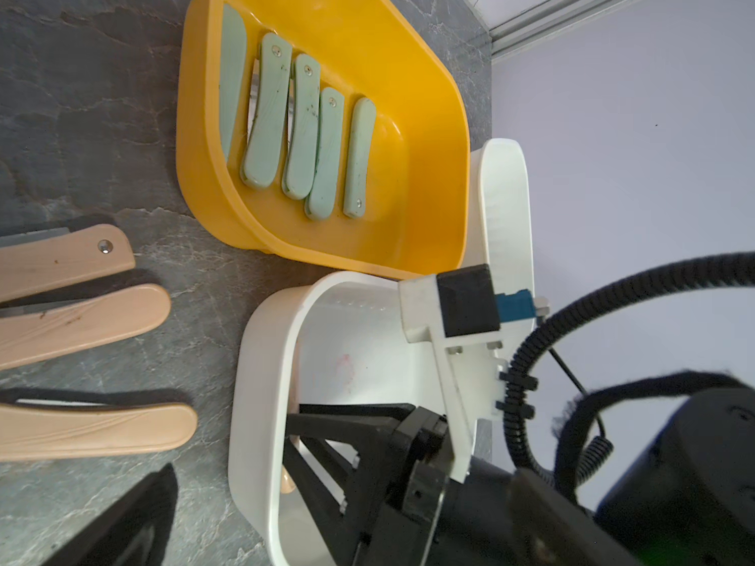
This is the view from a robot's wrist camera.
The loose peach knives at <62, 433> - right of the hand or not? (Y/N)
N
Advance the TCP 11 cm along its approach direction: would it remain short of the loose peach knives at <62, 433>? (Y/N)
N
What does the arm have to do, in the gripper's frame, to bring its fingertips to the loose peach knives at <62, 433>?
11.8 cm left, 2.9 cm down and 4.6 cm forward
